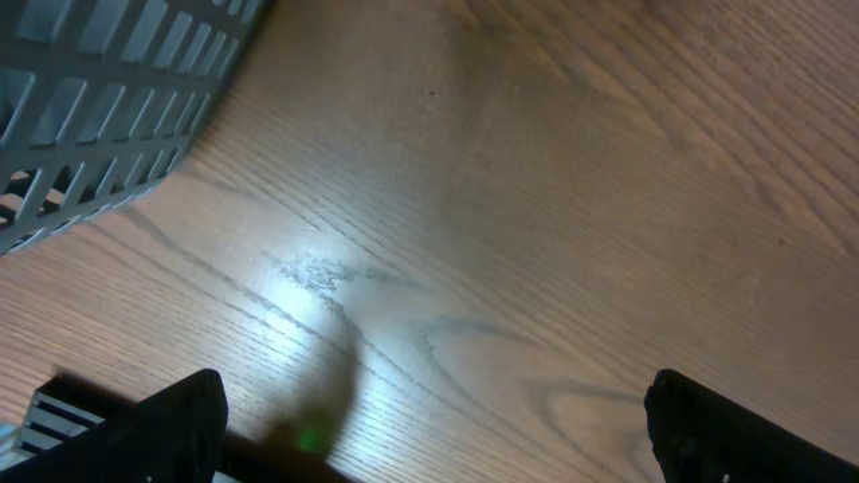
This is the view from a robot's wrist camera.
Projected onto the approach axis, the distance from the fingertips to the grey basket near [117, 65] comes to ten centimetres.
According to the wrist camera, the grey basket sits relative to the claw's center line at six centimetres up.
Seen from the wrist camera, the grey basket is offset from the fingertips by twelve centimetres left.
